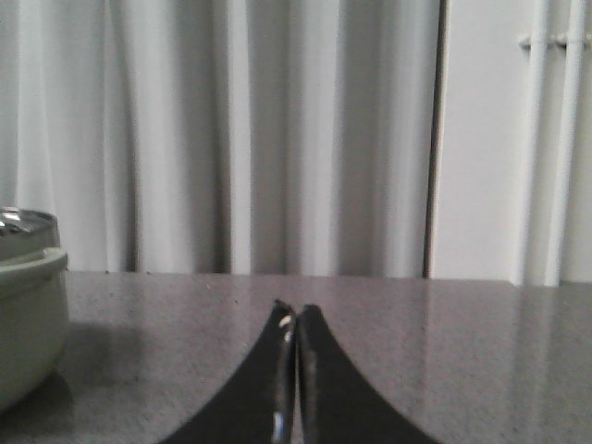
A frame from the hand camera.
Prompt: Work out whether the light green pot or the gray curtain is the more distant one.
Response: The gray curtain.

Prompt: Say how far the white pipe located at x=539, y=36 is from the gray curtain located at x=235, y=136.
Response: 18.0 inches.

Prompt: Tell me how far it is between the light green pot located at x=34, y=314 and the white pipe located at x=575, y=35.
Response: 28.3 inches.

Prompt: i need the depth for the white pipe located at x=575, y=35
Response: 24.8 inches.

